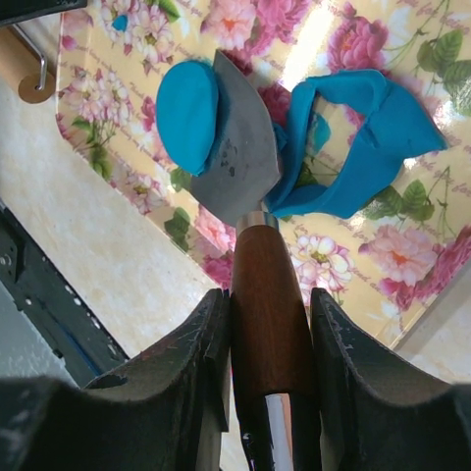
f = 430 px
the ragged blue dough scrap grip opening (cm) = 7.8
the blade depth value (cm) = 23.2
